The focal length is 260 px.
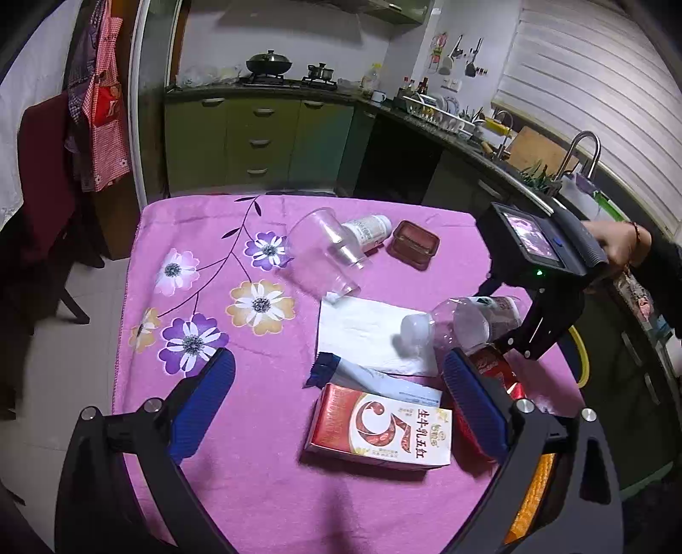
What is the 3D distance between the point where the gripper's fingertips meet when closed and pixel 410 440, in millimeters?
115

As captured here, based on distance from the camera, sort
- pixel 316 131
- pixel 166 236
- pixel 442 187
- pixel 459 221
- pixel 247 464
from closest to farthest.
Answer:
pixel 247 464 < pixel 166 236 < pixel 459 221 < pixel 442 187 < pixel 316 131

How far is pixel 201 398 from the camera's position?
0.261 ft

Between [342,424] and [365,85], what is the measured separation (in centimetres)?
257.0

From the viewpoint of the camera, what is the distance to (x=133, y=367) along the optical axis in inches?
7.28

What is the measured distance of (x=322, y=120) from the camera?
1574 mm

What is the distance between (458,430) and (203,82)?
6.775ft

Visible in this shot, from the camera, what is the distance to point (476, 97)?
1277 mm

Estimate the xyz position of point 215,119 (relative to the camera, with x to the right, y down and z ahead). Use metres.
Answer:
(-0.765, -0.987, 1.272)

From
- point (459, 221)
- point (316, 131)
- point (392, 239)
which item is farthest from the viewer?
point (316, 131)

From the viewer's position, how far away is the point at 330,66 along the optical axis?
1.681m

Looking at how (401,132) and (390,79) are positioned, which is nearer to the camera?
(401,132)

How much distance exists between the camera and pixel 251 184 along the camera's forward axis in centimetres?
174.3

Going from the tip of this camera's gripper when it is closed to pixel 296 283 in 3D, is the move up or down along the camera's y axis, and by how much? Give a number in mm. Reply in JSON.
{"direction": "up", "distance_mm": 31}

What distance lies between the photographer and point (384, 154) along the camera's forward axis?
56.36 inches

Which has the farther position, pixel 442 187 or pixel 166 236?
pixel 442 187

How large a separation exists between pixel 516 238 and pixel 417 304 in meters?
0.174

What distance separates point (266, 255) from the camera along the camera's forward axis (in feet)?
1.083

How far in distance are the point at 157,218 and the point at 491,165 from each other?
1.120 metres

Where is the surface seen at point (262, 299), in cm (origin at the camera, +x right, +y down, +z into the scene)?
(-8.5, 2.2, 28.2)

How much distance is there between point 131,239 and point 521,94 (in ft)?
7.967

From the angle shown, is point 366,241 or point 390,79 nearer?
point 366,241

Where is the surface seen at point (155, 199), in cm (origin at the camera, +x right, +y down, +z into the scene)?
(-107.4, -47.1, 121.1)

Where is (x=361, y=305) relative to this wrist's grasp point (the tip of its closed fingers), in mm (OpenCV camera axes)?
(26, -5, 177)

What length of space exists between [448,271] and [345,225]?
7.30 inches

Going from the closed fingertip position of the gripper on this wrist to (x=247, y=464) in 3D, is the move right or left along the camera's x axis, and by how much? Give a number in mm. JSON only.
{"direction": "left", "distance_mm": 72}

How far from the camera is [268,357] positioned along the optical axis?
236 mm
